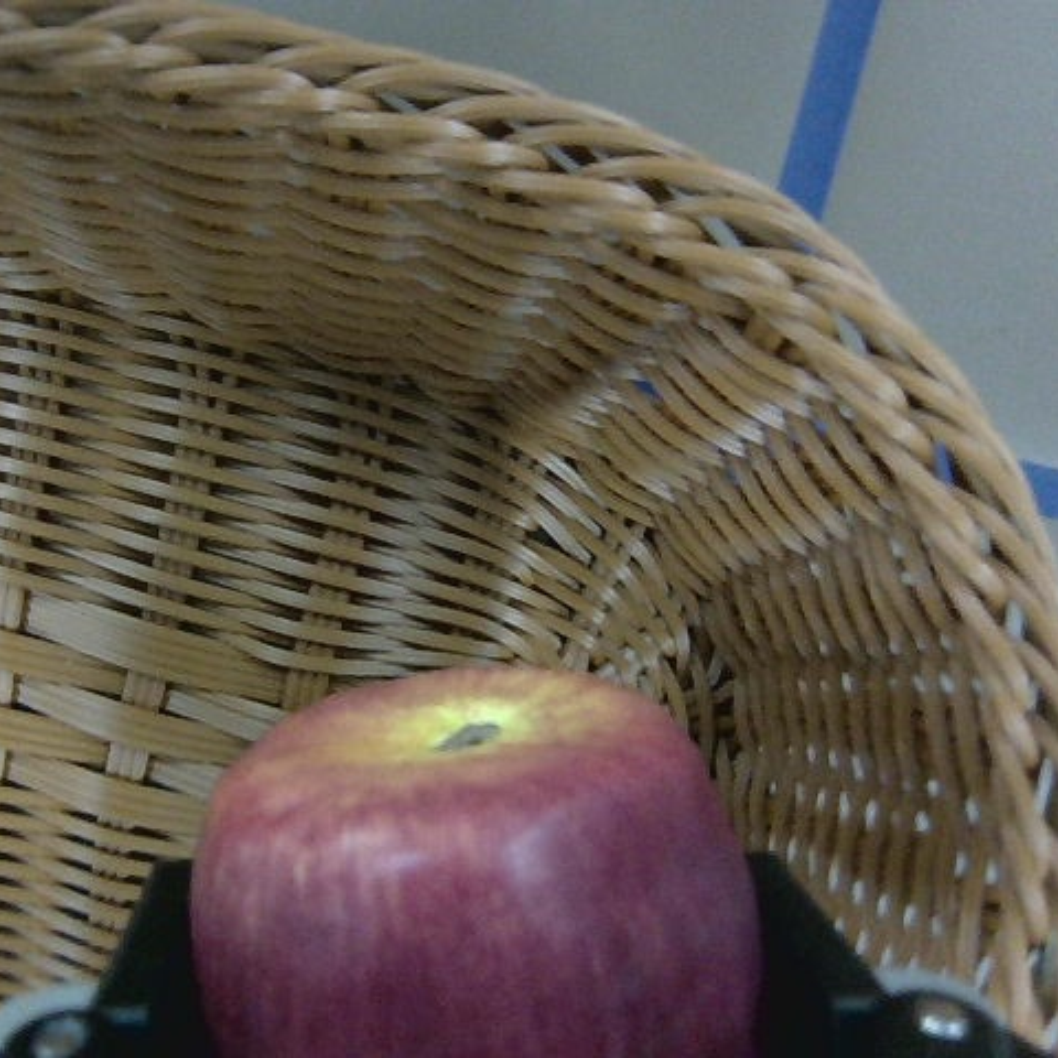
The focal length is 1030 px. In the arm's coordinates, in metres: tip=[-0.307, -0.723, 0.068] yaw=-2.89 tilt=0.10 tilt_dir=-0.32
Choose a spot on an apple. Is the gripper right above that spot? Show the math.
Apple: at (457, 860)
Where the gripper would land: (466, 787)
Offset right in the picture ≈ 0.002 m
Offset up in the picture ≈ 0.022 m (measured parallel to the ground, though from here the point appears below the landing spot)
Picture right, in the arm's axes = (cos(yaw), sin(yaw)) = (cos(-2.89), sin(-2.89)) = (-0.969, -0.249)
Picture up, in the arm's axes = (-sin(yaw), cos(yaw)) = (0.249, -0.969)
Move = offset right · picture right + offset up · picture up = 0.002 · (-0.969, -0.249) + 0.022 · (0.249, -0.969) = (0.004, -0.022) m
Target = tip + move = (-0.307, -0.723) + (0.004, -0.022) = (-0.303, -0.745) m
Distance to move = √(0.004² + (-0.022)²) = 0.022 m
Lined up (within 0.02 m)? 0.022 ≥ 0.02, so no
